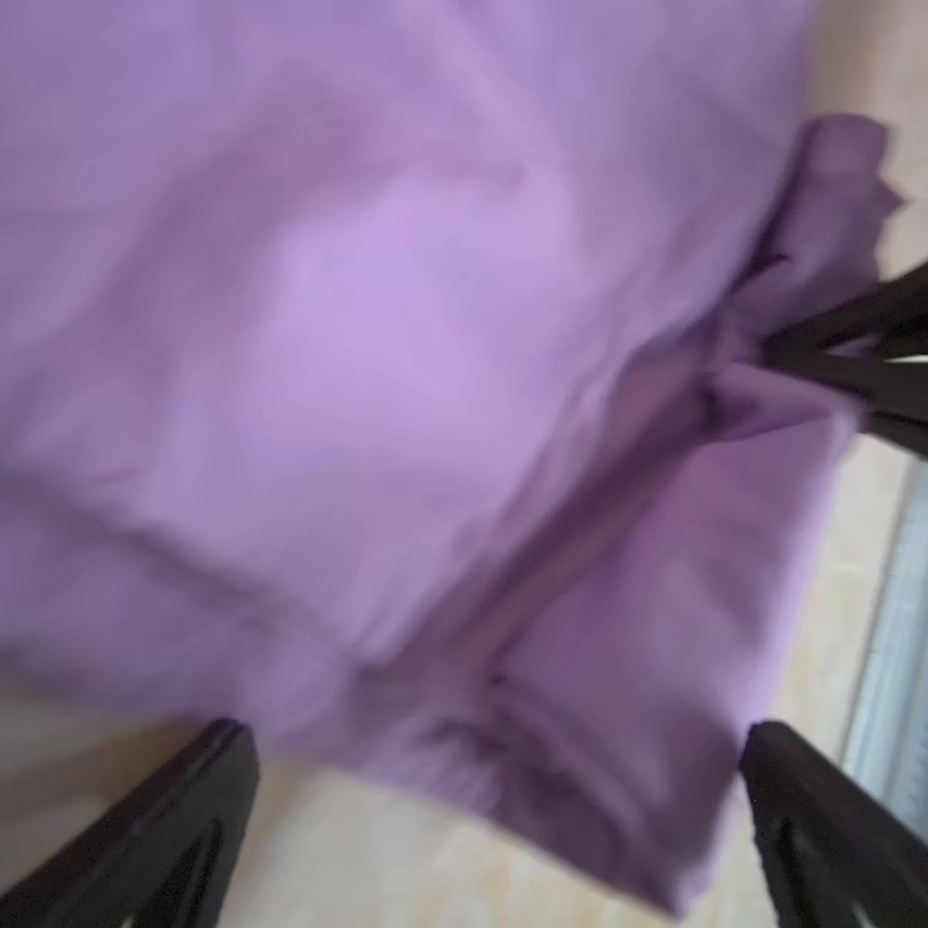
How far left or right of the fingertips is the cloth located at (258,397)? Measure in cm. 3.5 centimeters left
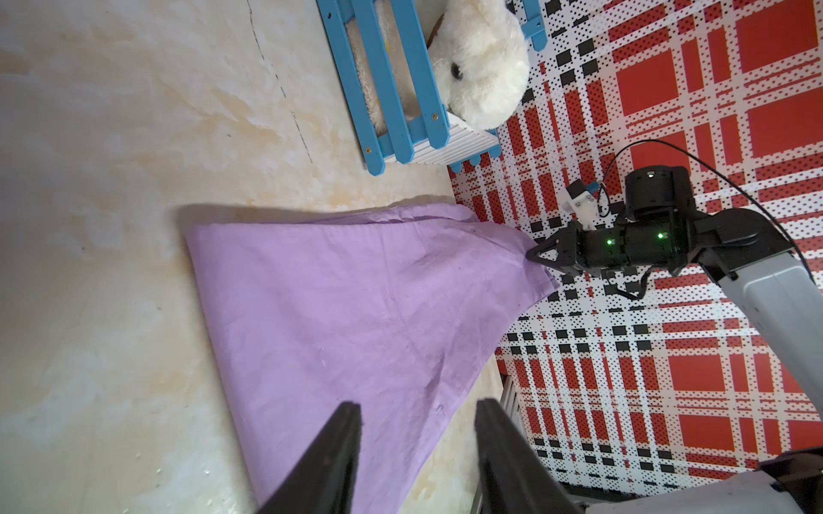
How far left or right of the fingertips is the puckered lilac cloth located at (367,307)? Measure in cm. 4.5 centimeters left
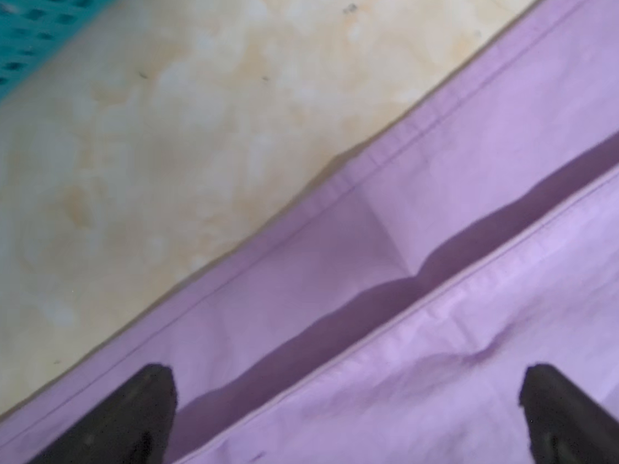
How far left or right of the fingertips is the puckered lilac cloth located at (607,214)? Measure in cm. 9.9 centimeters right
